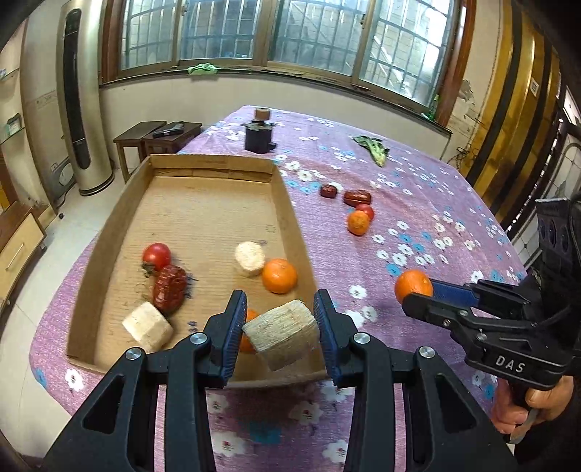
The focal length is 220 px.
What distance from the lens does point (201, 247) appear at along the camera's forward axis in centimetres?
23.0

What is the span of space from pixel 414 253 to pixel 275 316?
281mm

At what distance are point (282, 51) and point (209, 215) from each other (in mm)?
1494

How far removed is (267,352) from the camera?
0.09 m

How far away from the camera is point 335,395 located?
149 mm

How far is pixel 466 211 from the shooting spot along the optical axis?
0.45 meters

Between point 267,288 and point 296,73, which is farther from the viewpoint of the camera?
point 296,73

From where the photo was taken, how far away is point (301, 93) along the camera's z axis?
1166 mm

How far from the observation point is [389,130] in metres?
1.22

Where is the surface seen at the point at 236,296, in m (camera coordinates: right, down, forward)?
(-0.022, 0.030, 0.111)

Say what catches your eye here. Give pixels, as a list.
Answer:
- tall standing air conditioner (78,97)

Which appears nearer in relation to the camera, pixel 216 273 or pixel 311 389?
pixel 311 389

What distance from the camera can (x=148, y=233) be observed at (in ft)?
0.75

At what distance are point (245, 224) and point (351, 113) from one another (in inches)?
51.37

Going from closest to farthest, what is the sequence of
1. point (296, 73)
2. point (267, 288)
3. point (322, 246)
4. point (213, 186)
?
point (267, 288) → point (322, 246) → point (213, 186) → point (296, 73)

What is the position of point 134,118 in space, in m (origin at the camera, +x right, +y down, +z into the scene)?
(-1.142, -0.943, 1.311)

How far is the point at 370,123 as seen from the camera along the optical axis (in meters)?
1.22

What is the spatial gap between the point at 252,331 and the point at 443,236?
386mm
